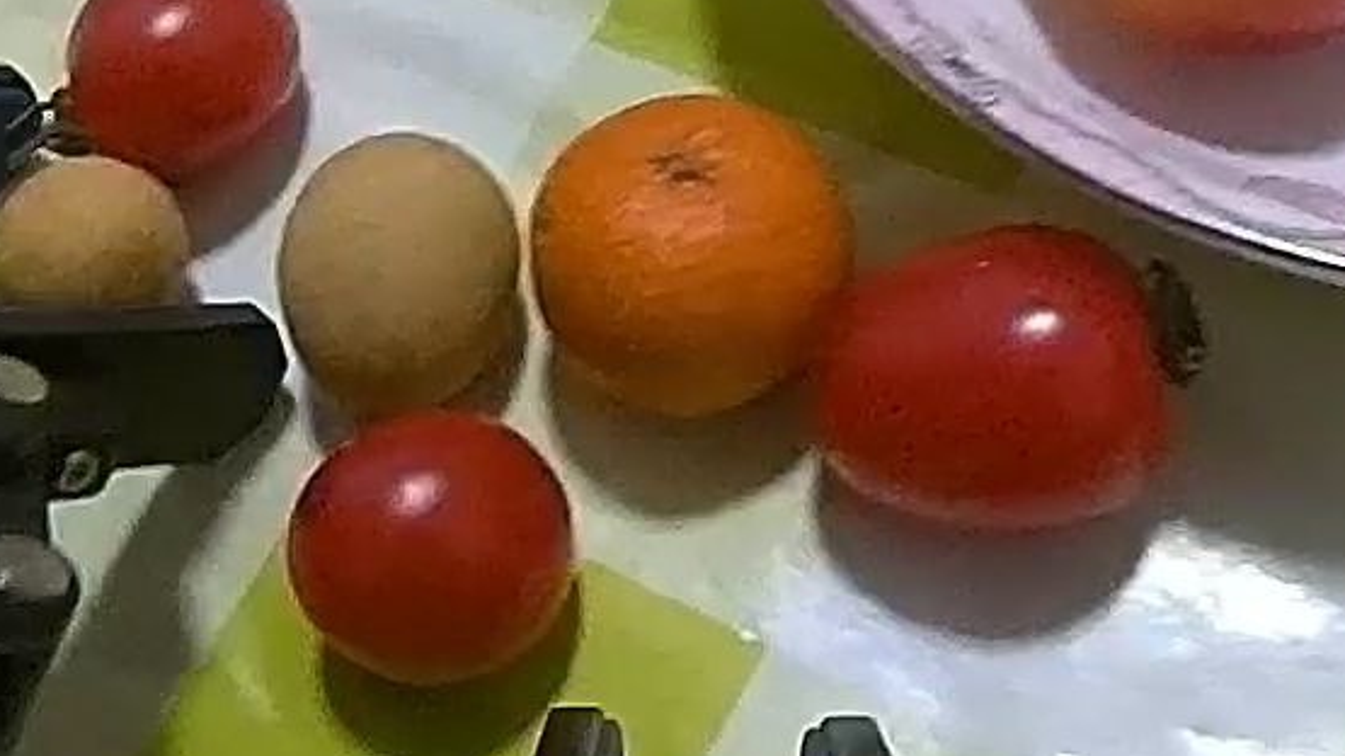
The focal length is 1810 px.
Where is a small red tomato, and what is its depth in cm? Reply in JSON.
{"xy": [435, 534], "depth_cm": 17.5}
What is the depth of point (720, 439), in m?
0.198
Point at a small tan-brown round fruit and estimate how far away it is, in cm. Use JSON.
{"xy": [393, 248], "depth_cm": 18.9}
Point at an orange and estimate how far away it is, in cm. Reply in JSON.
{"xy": [689, 226], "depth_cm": 18.0}
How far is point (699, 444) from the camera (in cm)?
19.9
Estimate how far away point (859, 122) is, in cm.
21.2
